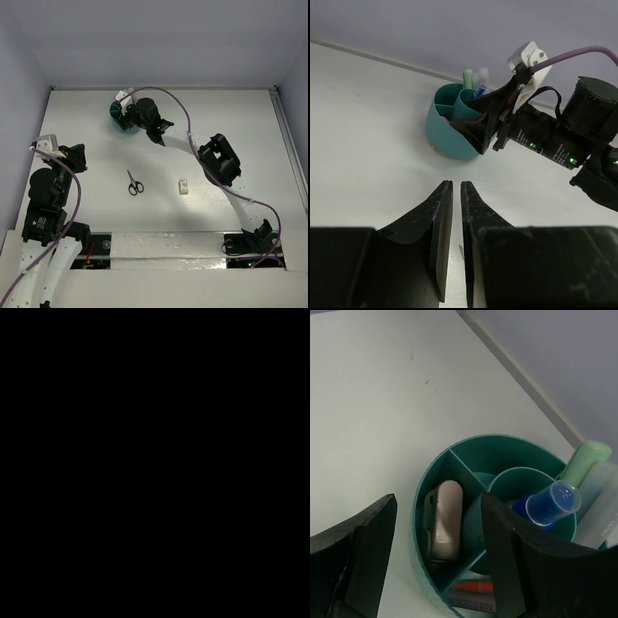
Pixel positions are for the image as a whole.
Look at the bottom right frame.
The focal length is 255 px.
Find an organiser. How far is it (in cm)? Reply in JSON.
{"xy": [497, 448], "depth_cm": 22.8}
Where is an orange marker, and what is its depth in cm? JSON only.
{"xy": [473, 587], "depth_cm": 19.3}
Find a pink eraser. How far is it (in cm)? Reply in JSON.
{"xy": [446, 518], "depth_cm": 17.6}
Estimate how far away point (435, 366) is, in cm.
37.5
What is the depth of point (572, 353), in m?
0.36
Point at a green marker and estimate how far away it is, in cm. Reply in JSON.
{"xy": [585, 459], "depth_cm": 18.3}
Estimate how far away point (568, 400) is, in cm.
39.0
